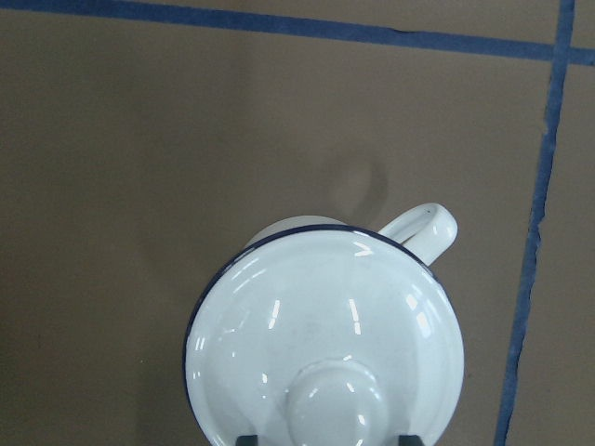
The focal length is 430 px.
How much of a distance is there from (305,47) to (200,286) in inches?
5.98

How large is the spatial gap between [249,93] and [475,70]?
0.13m

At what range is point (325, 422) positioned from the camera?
13.9 centimetres

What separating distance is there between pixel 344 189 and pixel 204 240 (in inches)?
3.48

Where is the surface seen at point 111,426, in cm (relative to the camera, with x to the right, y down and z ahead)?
(-11.6, 12.5, 26.7)

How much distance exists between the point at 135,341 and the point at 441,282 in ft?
0.62

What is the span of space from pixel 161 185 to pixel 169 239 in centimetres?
3.2

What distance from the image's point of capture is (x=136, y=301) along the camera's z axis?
0.850 feet

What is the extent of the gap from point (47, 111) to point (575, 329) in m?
0.34

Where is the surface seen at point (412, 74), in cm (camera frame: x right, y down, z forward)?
(6.6, -8.7, 24.9)

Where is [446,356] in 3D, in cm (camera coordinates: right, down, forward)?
(5.4, 4.8, 15.7)

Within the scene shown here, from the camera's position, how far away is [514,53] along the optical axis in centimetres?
25.0

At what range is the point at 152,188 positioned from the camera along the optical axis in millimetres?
251

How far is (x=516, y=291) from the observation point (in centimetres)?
26.8

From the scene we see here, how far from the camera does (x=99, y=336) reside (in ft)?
0.85

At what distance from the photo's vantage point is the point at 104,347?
0.26 m

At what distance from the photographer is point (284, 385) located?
14.8 cm

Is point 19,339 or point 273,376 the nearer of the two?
point 273,376

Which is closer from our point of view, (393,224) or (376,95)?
(393,224)

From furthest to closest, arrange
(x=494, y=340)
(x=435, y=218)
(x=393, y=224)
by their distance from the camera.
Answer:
(x=494, y=340)
(x=393, y=224)
(x=435, y=218)

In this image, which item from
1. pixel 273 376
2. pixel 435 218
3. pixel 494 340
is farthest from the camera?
pixel 494 340

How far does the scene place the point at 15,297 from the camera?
25.6 cm

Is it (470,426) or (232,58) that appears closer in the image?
(232,58)
